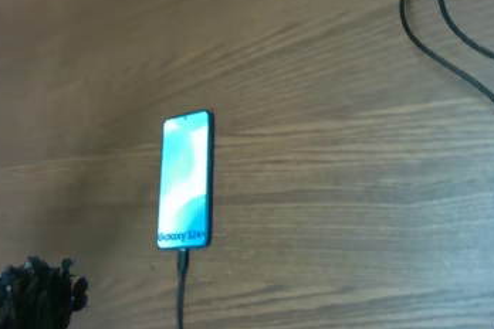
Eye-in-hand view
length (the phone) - 0.157 m.
